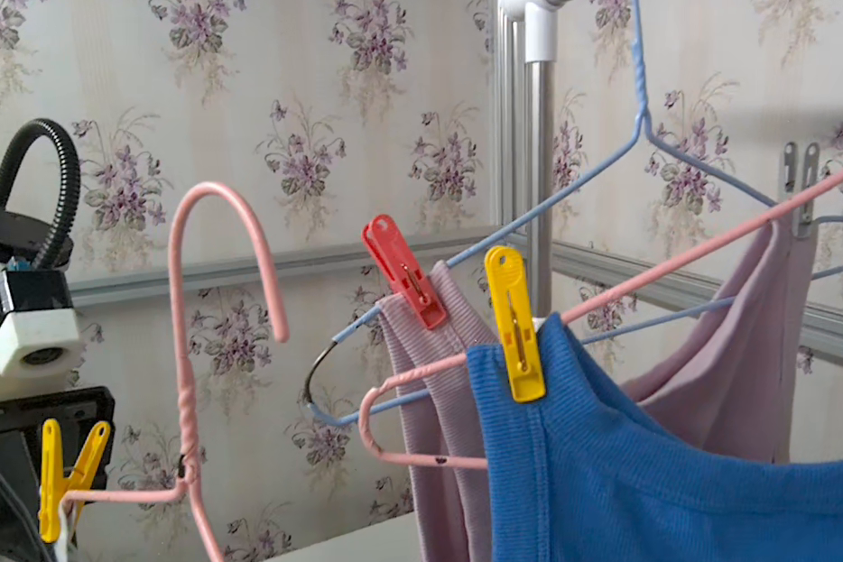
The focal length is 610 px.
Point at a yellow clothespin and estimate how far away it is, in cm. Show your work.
Position in the image: (504, 263)
Edges: (501, 247), (528, 400)
Apparent size = sqrt((528 - 501)^2 + (400 - 247)^2) = 155 px
Real size ≈ 5.9 cm
Distance = focal length * real size / apparent size = 610 * 5.9 / 155 = 23.2 cm
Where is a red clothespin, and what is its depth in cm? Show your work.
Position in the image: (383, 241)
Edges: (372, 221), (438, 324)
Apparent size = sqrt((438 - 372)^2 + (324 - 221)^2) = 122 px
Real size ≈ 5.8 cm
Distance = focal length * real size / apparent size = 610 * 5.8 / 122 = 29.0 cm
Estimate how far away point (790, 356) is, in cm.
41.0
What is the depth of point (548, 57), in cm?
42.5
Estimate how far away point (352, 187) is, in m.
0.89
